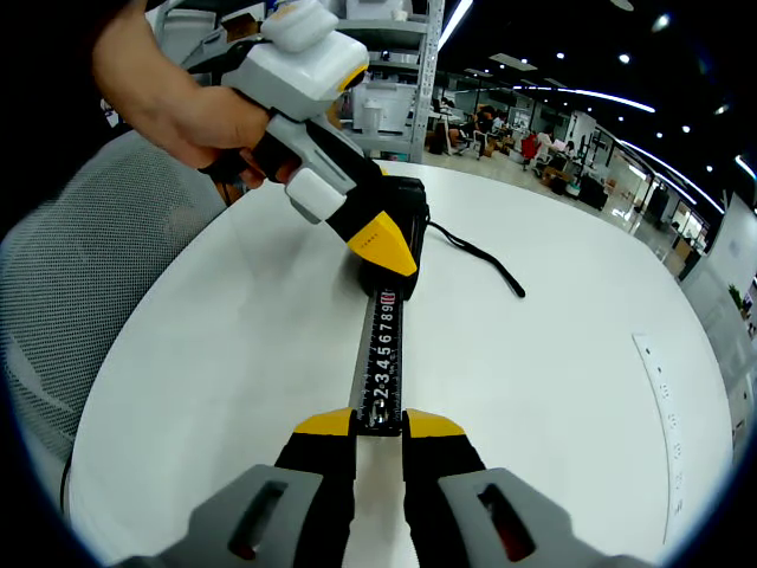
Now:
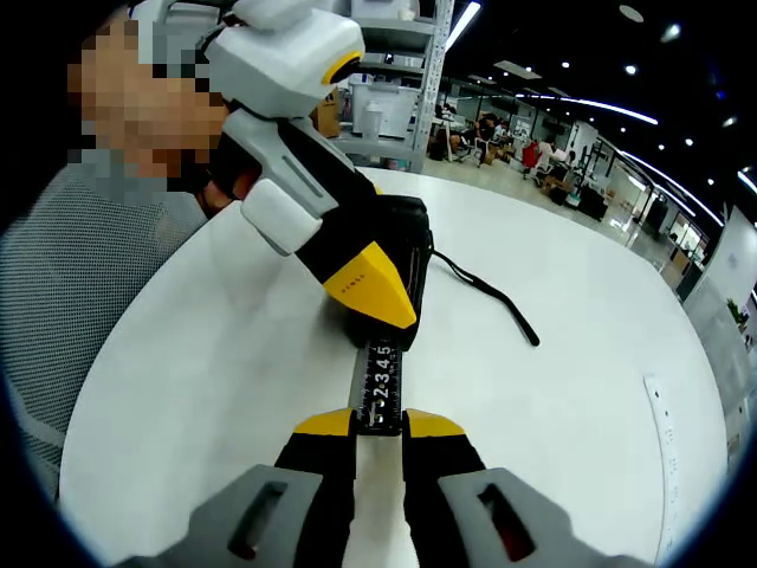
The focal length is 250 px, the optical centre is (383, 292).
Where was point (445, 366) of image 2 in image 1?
[441, 309]
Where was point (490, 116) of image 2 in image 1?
[487, 109]
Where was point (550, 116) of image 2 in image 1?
[548, 107]
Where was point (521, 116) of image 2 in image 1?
[519, 108]
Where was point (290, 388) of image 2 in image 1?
[311, 327]
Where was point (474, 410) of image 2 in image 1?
[468, 344]
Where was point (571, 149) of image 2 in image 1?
[570, 139]
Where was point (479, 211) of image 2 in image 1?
[472, 194]
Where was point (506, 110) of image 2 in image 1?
[504, 102]
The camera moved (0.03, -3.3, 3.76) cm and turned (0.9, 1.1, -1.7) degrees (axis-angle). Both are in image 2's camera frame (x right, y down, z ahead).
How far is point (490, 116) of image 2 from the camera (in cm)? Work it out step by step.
In image 1: (487, 109)
Lens distortion: too large to triangulate
Depth ≈ 412.0 cm
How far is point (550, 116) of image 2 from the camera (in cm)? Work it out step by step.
In image 1: (548, 107)
Lens distortion: too large to triangulate
Depth ≈ 380.6 cm
